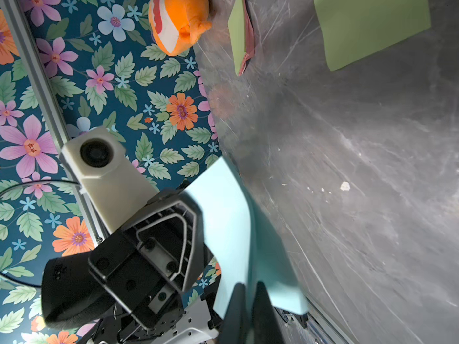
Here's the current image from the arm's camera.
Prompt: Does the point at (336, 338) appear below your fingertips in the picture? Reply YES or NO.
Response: YES

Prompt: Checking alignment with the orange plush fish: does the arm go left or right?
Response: left

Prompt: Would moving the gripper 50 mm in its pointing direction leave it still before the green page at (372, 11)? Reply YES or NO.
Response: YES

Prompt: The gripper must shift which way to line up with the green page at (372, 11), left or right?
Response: right

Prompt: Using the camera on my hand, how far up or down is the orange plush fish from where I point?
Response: 154 mm up

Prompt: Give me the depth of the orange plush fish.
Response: 378 mm

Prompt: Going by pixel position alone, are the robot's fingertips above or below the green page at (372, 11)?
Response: below

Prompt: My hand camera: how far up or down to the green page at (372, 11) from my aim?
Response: 108 mm up

